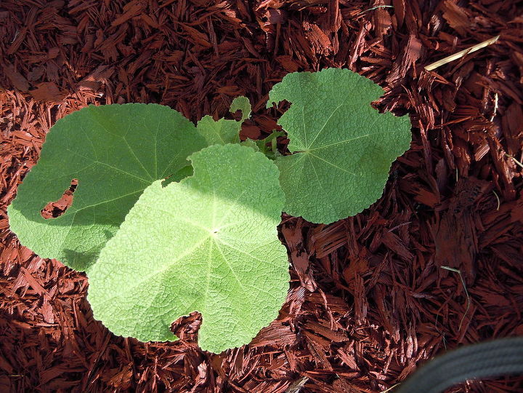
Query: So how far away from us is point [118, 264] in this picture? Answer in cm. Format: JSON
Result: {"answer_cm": 30.3}
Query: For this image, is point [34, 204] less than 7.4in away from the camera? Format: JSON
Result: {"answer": false}
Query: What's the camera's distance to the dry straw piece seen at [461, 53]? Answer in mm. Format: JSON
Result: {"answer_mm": 351}
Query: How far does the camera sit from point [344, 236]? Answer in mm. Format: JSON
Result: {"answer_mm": 392}
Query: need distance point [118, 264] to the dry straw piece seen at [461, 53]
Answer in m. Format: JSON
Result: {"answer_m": 0.222}
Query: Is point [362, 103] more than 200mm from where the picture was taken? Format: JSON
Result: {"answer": true}
